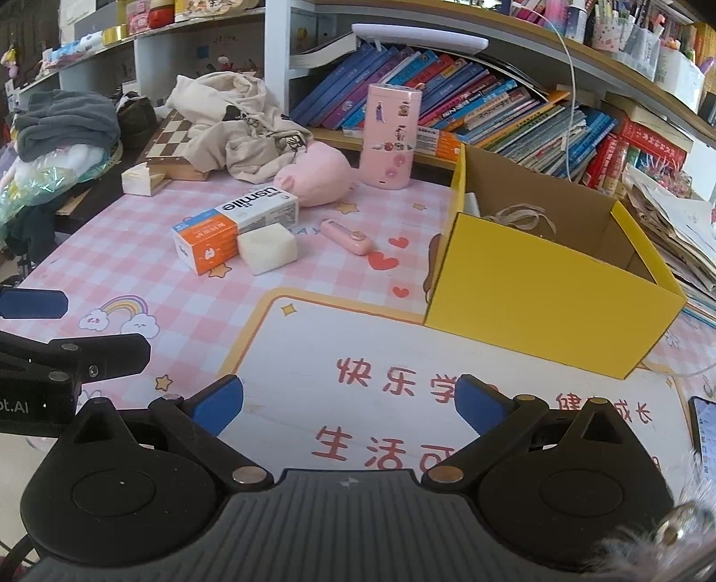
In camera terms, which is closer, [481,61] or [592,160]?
[481,61]

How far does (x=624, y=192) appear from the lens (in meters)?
0.509

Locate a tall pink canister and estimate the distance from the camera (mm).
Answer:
(389,136), 446 mm

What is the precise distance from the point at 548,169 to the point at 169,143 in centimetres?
71.3

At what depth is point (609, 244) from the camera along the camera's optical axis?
1.100 feet

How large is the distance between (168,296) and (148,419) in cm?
26.3

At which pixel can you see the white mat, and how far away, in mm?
(402,358), 271 mm

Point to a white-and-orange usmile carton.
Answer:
(233, 228)

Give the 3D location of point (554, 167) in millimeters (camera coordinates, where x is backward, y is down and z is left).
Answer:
(-535, -260, -415)

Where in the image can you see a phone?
(704, 430)

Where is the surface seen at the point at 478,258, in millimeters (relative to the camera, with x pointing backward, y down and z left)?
(-235, -30, -99)

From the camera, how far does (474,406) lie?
0.111 meters

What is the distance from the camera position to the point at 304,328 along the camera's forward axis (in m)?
0.287

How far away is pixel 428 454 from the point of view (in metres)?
0.210

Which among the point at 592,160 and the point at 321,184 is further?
the point at 592,160

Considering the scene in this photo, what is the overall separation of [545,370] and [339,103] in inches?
22.53

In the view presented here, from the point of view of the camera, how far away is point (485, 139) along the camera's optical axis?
21.10 inches

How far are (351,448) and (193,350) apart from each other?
0.498 ft

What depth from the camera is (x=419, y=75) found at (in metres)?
0.499

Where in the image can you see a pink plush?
(315, 175)

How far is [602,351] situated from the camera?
24.4 cm

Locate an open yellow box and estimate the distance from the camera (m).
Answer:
(550, 295), 0.230 m

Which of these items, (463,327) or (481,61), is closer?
(463,327)
